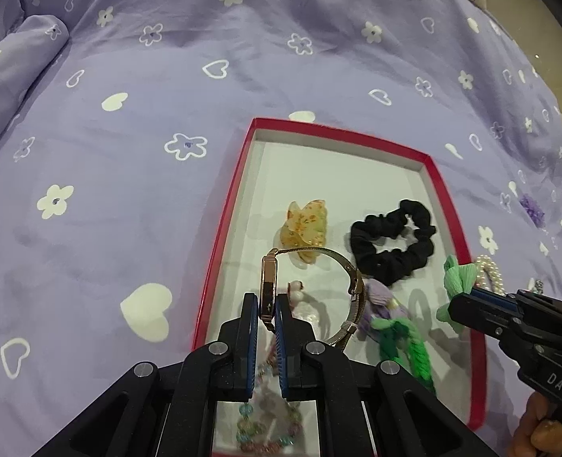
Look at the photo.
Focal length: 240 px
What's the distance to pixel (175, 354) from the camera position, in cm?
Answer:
The depth is 12.4 cm.
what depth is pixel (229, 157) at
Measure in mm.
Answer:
I'd estimate 217 mm.
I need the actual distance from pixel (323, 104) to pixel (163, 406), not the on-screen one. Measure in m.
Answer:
Best guess: 0.331 m.
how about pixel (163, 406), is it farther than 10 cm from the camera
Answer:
No
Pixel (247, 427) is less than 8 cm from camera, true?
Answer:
No
